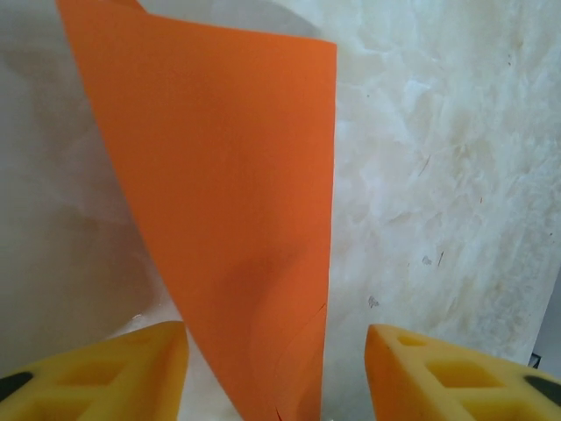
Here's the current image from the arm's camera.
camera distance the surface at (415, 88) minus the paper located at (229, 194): 5.4 cm
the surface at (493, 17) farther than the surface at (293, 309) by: 5.3 cm
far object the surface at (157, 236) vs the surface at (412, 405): the surface at (157, 236)
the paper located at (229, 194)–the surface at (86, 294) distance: 4.7 cm
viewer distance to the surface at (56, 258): 8.3 cm
